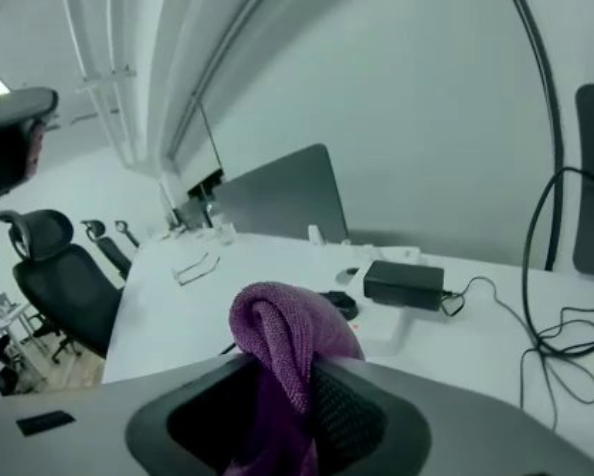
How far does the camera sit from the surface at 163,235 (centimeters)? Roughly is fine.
approx. 192 cm
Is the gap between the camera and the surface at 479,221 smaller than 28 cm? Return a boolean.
false
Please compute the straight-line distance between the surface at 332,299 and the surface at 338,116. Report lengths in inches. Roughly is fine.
approx. 26 in
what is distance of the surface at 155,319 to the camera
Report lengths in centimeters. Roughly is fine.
approx. 42 cm
